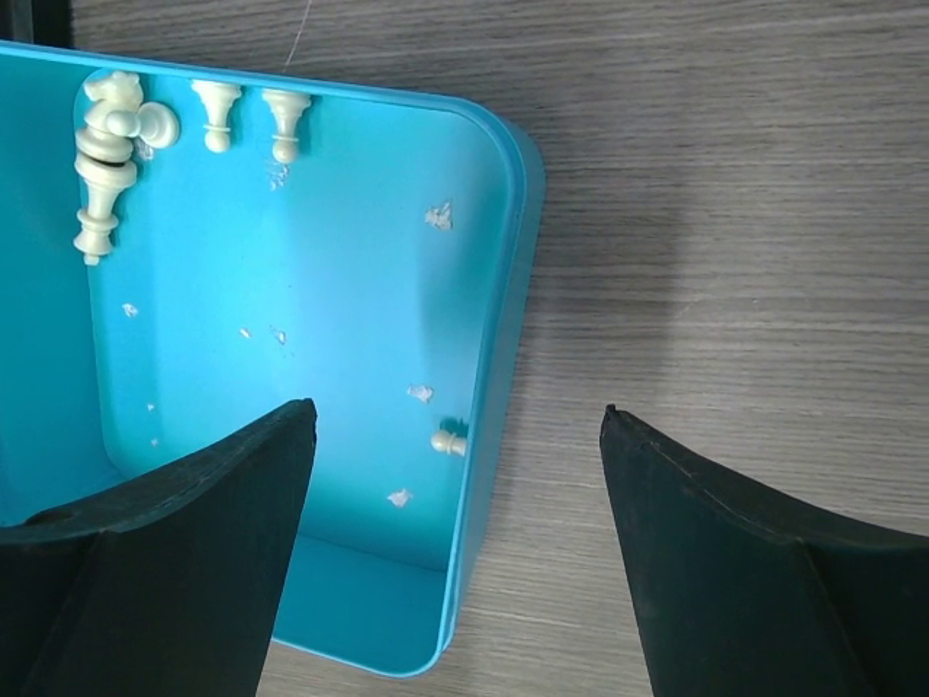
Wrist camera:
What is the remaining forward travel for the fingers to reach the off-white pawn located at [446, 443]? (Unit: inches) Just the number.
1.1

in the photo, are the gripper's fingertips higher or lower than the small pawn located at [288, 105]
lower

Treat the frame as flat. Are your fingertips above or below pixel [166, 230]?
below

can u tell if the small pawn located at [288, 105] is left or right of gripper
left

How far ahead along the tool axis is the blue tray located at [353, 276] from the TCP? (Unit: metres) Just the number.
0.074

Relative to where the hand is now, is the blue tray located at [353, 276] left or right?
left

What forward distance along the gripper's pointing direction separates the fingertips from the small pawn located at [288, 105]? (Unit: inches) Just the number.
3.9

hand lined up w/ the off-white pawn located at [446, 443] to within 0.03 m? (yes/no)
no

